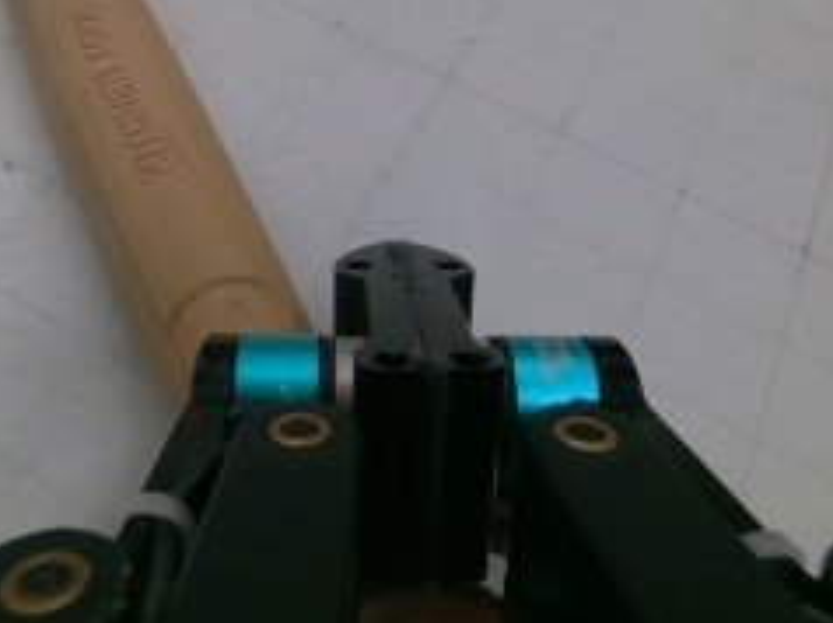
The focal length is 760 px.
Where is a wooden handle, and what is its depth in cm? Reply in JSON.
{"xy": [190, 253], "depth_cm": 9.6}
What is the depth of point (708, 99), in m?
0.15
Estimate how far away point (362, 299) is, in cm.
8.8
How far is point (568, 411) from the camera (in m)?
0.07
